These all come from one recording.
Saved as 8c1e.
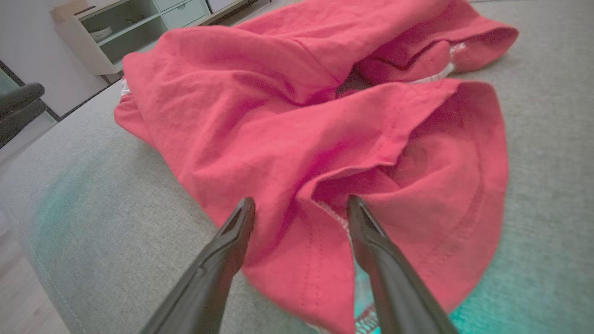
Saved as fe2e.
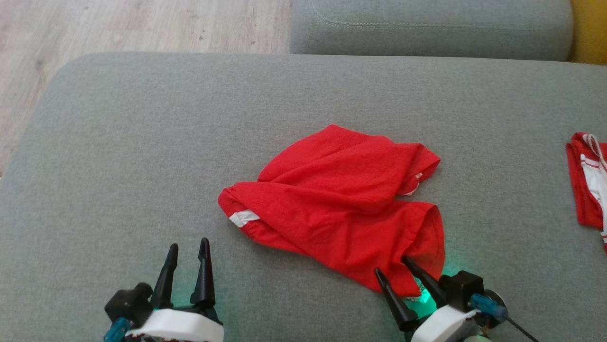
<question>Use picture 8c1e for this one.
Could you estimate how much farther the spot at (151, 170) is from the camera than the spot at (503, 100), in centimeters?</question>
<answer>8 cm</answer>
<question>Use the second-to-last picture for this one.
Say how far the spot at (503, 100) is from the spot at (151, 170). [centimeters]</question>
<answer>26 cm</answer>
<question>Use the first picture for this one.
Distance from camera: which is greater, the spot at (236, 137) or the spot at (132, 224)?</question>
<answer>The spot at (132, 224)</answer>
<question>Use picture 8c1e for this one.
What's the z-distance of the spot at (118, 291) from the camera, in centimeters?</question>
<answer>15 cm</answer>
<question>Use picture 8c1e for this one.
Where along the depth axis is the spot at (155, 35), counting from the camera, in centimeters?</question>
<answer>176 cm</answer>
